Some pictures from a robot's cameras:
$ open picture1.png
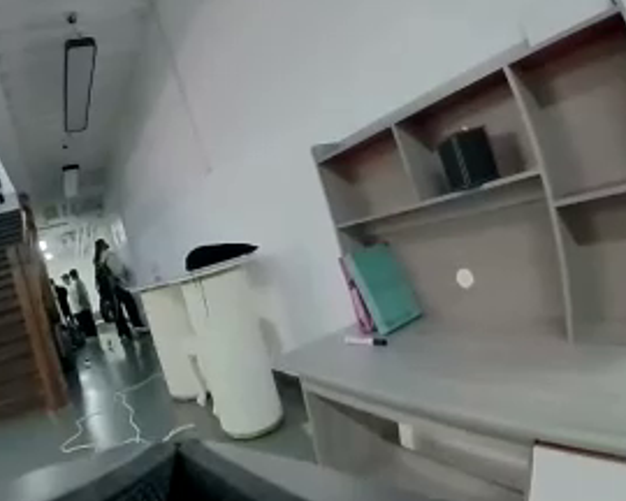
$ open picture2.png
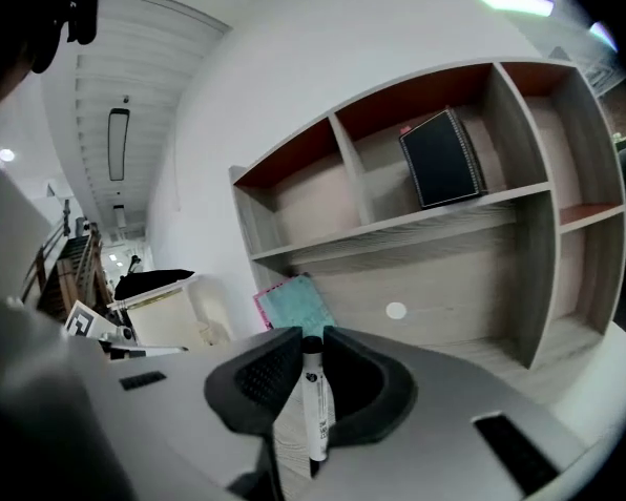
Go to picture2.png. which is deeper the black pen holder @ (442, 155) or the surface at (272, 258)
The surface at (272, 258) is further away.
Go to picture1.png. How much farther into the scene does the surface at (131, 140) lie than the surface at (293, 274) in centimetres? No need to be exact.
136 cm.
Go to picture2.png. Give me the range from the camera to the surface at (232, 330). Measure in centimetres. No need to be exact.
88 cm.
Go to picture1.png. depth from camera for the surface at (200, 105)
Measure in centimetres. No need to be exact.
Roughly 187 cm.
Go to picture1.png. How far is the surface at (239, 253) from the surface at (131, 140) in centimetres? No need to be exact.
Around 239 cm.
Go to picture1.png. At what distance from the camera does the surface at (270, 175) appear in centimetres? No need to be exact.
Roughly 156 cm from the viewpoint.
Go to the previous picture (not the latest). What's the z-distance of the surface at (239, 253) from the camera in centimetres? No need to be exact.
About 140 cm from the camera.
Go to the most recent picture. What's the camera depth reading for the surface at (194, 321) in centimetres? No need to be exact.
Its depth is about 62 cm.
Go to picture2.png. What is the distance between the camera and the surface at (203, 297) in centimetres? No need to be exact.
Estimated at 104 cm.
